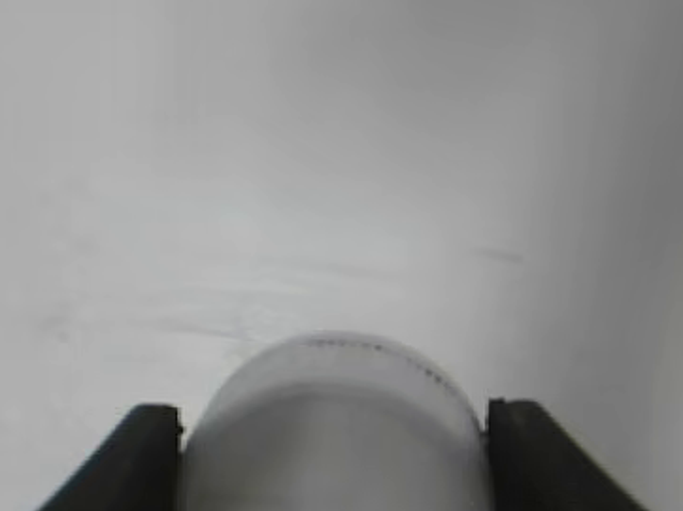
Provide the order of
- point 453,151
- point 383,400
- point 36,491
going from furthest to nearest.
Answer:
point 36,491
point 453,151
point 383,400

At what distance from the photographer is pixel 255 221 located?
225 mm

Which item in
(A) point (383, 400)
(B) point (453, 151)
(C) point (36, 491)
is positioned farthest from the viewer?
(C) point (36, 491)

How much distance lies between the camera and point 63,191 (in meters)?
0.227

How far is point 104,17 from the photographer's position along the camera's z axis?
0.711 feet

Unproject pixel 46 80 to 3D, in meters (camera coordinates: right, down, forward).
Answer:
(-0.070, -0.041, 0.221)

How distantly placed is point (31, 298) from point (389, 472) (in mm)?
158

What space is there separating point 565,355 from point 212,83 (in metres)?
0.108

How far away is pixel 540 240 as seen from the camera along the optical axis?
0.221 metres

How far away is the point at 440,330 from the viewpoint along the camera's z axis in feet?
0.750

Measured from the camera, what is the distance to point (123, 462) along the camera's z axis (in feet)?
0.324

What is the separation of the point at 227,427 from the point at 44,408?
0.154 meters

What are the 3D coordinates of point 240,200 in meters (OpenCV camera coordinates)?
(-0.024, -0.013, 0.224)

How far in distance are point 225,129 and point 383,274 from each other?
0.052 meters

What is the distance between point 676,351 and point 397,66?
97 mm

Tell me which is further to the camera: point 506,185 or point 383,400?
point 506,185

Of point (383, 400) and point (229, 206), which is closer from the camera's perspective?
point (383, 400)

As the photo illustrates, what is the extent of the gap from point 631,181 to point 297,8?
0.087 meters

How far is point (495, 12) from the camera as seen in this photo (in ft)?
0.688

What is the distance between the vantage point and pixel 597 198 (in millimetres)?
218

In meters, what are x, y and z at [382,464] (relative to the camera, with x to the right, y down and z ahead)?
(0.004, 0.023, 0.101)

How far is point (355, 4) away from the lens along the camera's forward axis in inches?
8.33
